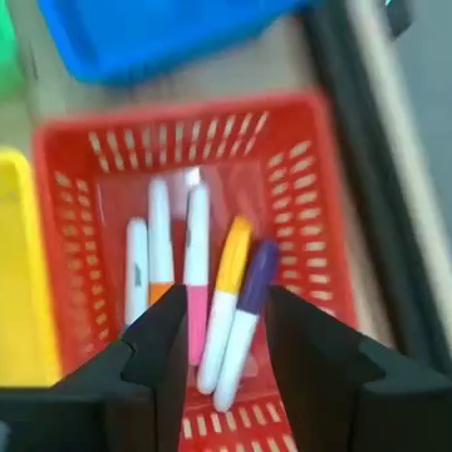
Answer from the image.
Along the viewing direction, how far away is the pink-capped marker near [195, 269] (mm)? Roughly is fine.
196 mm

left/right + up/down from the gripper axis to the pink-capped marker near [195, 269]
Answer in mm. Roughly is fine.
7 mm to the left, then 31 mm down

